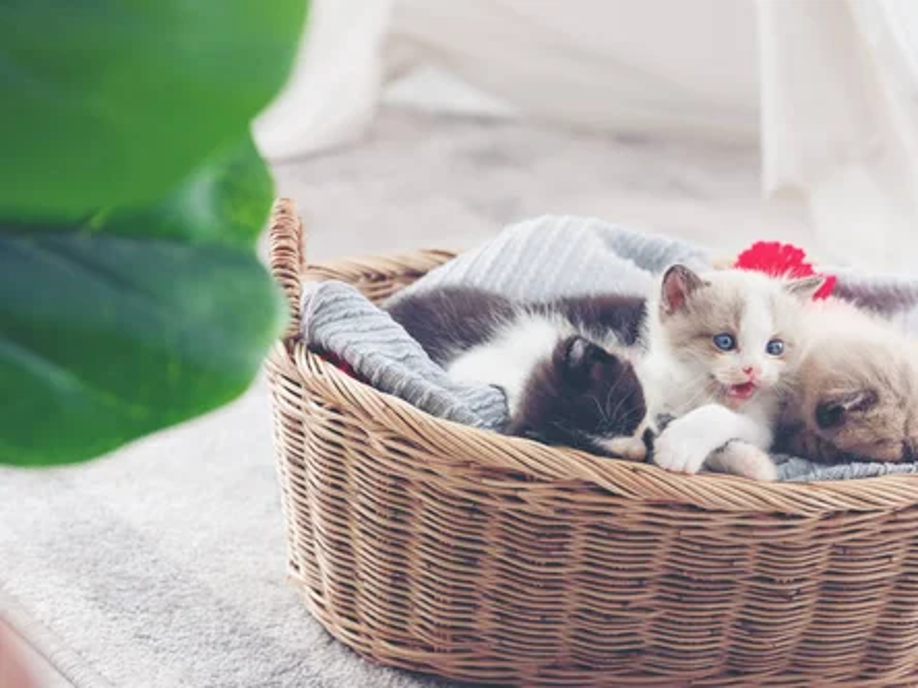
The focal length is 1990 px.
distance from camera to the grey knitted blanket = 1.21 metres
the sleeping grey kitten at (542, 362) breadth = 0.07 metres
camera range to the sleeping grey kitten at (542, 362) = 0.95 metres
